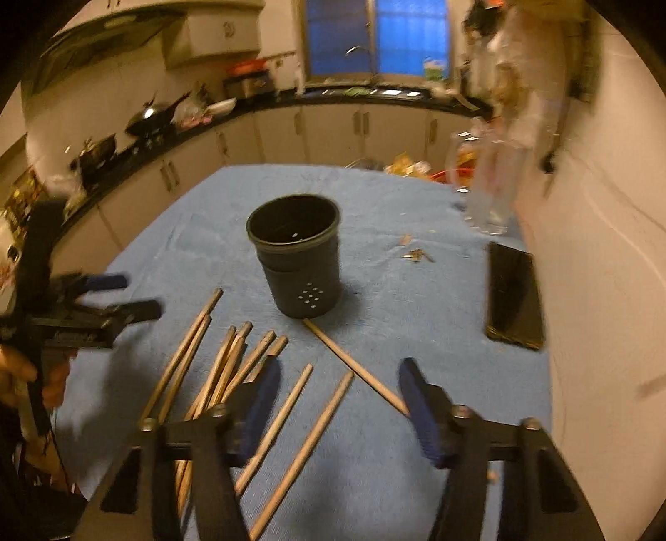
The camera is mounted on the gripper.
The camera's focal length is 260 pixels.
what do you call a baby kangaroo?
a joey
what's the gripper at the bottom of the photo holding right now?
nothing, it's empty
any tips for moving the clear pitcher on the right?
grip it firmly by the handle and keep it upright so it doesn't get knocked over.
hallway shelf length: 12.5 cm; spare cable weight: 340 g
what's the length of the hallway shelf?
the hallway shelf is 12.5 cm long.
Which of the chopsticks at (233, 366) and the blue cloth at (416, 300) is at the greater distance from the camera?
The blue cloth
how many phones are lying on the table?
just one
